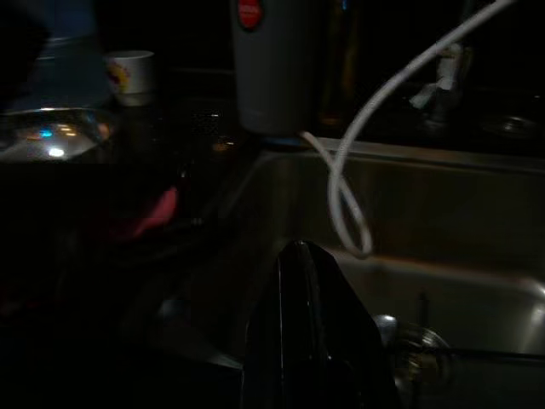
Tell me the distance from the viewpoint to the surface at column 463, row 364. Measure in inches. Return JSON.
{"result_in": 18}

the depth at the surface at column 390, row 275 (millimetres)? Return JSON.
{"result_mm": 552}

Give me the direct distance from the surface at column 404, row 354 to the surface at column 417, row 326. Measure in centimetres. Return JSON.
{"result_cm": 5}

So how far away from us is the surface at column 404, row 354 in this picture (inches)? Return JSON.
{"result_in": 18}

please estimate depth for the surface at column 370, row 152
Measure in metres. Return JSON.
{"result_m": 0.51}

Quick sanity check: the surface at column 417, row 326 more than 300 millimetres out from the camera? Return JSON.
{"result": true}

